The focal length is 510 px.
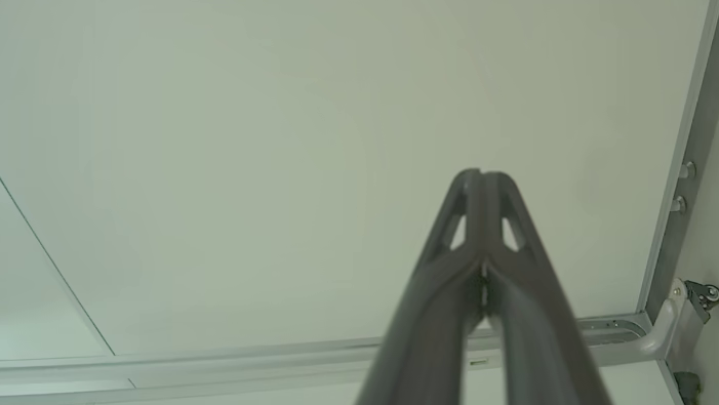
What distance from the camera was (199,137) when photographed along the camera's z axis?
88.8 centimetres

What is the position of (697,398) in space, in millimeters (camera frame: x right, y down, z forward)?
(693, 414, 966)

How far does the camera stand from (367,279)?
1065 millimetres

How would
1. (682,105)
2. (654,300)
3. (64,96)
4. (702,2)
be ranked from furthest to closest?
(654,300)
(64,96)
(682,105)
(702,2)

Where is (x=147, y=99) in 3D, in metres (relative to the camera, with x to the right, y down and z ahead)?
(-0.326, -0.163, 0.853)

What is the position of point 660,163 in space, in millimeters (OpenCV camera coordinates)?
(540, -65, 826)

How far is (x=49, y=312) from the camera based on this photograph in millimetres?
1186

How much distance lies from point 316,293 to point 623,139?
26.73 inches

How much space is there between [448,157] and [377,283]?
1.106 feet

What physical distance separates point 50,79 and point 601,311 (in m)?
1.116

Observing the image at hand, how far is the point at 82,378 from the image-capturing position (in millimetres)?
1248

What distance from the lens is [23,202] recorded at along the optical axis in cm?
101.0

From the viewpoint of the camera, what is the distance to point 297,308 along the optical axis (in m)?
1.133

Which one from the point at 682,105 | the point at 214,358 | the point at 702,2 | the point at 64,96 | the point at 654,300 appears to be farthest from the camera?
the point at 214,358

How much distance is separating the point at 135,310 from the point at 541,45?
96.7 cm

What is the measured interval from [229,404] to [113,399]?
0.836ft

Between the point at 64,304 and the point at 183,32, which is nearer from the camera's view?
the point at 183,32

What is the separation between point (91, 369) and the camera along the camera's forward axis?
1256 mm

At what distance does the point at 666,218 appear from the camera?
901mm

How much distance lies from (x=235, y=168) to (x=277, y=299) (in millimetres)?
330

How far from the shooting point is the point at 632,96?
29.64 inches

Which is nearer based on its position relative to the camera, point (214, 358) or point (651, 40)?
point (651, 40)
